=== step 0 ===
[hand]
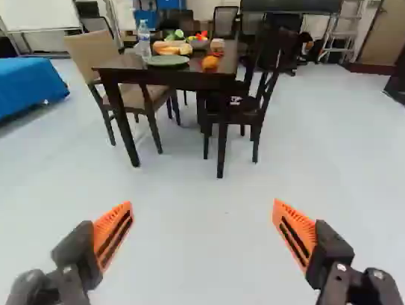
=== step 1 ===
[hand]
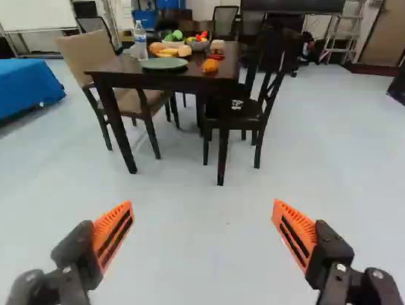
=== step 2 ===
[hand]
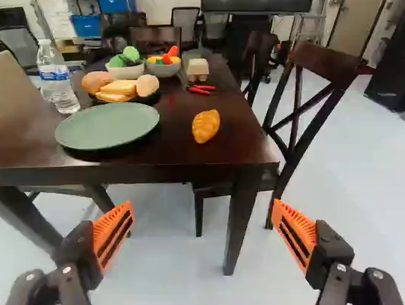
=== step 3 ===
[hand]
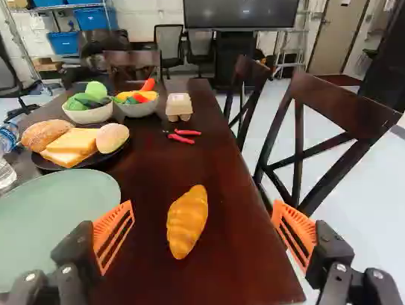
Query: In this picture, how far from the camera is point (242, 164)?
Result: It's about 0.45 metres away.
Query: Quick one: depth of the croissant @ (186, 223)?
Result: 0.26 metres from the camera.
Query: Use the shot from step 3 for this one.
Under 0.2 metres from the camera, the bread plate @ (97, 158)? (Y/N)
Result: N
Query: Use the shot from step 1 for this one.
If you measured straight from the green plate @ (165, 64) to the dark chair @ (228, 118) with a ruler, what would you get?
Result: Around 0.43 metres, point to point.
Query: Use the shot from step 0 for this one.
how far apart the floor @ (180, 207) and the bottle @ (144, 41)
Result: My estimate is 1.00 metres.
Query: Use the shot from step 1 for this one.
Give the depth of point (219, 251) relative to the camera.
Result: Roughly 0.89 metres.
